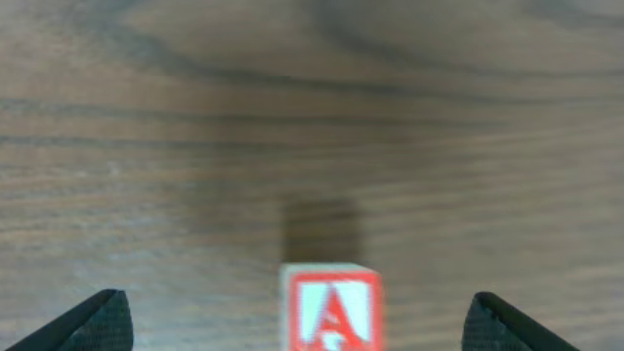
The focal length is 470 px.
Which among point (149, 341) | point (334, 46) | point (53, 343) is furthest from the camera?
point (334, 46)

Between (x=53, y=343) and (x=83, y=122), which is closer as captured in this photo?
(x=53, y=343)

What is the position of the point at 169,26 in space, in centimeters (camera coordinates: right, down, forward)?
(-5.8, -6.0, 18.2)

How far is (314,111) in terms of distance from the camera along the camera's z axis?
0.187m

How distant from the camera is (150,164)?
0.176 meters

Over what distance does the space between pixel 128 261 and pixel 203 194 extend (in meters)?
0.037

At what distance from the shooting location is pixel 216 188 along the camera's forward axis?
0.586 feet

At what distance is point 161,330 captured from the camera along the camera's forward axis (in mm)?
171

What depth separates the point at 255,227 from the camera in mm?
179

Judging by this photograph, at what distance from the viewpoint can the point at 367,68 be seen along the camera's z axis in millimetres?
192

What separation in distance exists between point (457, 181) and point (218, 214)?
97 mm

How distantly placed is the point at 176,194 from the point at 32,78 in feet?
0.236

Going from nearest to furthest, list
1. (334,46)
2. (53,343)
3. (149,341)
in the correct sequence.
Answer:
(53,343)
(149,341)
(334,46)

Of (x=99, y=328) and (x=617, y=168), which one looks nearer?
(x=99, y=328)

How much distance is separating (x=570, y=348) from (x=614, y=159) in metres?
0.165

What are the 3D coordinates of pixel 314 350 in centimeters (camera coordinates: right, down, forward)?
(0.0, 5.4, 14.8)

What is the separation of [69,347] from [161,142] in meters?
0.114

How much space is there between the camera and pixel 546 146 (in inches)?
7.89

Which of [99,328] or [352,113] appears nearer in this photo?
[99,328]

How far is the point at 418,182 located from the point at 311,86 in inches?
2.30

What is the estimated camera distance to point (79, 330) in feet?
0.246

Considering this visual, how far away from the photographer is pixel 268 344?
176 mm

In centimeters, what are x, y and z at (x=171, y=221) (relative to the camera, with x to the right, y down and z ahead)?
(-5.3, 1.7, 17.5)
